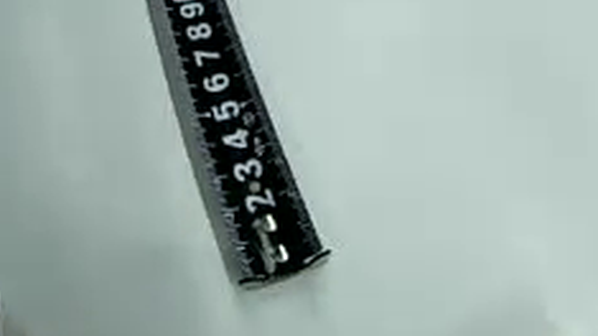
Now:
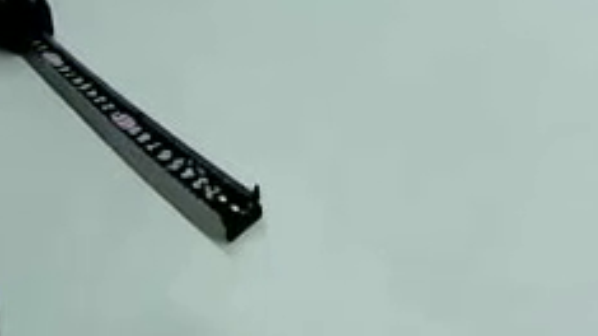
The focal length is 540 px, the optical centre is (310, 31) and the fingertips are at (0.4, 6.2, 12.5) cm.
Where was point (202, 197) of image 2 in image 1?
[225, 169]
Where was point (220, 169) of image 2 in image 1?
[273, 131]
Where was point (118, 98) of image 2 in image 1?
out of view
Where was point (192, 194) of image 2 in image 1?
[217, 163]
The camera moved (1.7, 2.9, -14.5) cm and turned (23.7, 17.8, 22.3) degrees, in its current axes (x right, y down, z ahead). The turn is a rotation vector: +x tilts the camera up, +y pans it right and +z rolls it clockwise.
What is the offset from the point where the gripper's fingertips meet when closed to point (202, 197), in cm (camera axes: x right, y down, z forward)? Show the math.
In image 1: (225, 169)
Lens distortion: small
Corrected for the turn = (225, 169) rotated by (-23.7, -17.8, -22.3) degrees = (131, 554)
Shift in y = 554 - 197 = 357 px
Pixels from centre = 554 - 31 = 523 px
Depth = (focal length × move down - pixels from centre × move ahead) / shift = (540 × 2.9 - 523 × (-14.5)) / 357 = (1566 - (-7583.5)) / 357 = 9149.5 / 357 = 25.6 cm
Right of the camera ≈ -5.4 cm
Down from the camera ≈ 8.3 cm
From the fingertips = (right, down, depth) - fingertips = (-5.4, 8.3, 25.6) - (0.4, 6.2, 12.5) = (-5.8, 2.1, 13.1) cm
Between the fingers? no
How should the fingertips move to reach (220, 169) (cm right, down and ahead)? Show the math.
In image 1: (273, 131)
Lens distortion: small
Corrected for the turn = (273, 131) rotated by (-23.7, -17.8, -22.3) degrees = (177, 458)
Shift in y = 458 - 169 = 289 px
Pixels from centre = 458 - 31 = 427 px
Depth = (focal length × move down - pixels from centre × move ahead) / shift = (540 × 2.9 - 427 × (-14.5)) / 289 = (1566 - (-6191.5)) / 289 = 7757.5 / 289 = 26.8 cm
Right of the camera ≈ -4.7 cm
Down from the camera ≈ 7.1 cm
From the fingertips = (right, down, depth) - fingertips = (-4.7, 7.1, 26.8) - (0.4, 6.2, 12.5) = (-5.1, 0.9, 14.3) cm
Between the fingers? no
